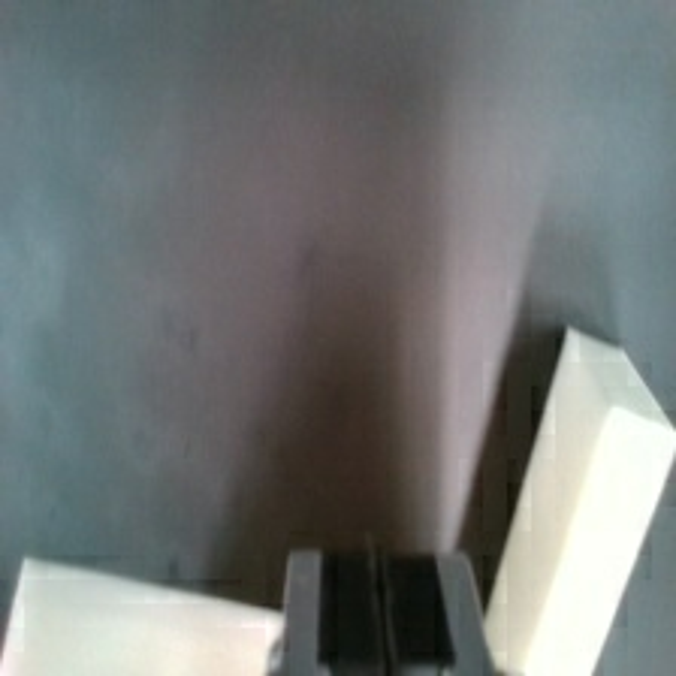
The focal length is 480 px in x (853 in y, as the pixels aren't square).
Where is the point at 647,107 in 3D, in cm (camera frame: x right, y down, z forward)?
(8.9, -3.7, 14.0)

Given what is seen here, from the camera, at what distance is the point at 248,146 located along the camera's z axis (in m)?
0.14

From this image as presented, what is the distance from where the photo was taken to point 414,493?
6.82 inches

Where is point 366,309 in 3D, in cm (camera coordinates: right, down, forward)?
(0.8, -0.4, 15.5)

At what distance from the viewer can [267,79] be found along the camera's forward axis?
0.14 m

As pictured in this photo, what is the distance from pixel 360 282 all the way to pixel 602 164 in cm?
7.5

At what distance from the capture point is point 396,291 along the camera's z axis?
0.15m

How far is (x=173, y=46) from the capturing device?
0.13m

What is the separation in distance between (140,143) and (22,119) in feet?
0.11

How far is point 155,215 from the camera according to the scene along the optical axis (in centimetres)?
14.6

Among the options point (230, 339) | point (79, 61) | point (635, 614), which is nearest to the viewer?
point (79, 61)

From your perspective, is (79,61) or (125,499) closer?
(79,61)

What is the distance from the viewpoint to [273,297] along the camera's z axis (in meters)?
0.15

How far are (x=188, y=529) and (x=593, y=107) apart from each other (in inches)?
6.13

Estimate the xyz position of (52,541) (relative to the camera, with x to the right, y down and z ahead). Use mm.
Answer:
(-107, 43, 176)

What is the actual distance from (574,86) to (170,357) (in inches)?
5.25

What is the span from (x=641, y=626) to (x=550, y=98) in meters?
0.13

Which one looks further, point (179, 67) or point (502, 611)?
point (502, 611)

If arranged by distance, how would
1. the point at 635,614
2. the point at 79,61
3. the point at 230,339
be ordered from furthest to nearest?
the point at 635,614, the point at 230,339, the point at 79,61

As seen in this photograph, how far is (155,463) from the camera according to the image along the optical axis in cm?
16.8

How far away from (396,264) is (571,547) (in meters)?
0.07

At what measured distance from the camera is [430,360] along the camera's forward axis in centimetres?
16.0

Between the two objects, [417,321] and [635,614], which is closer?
[417,321]
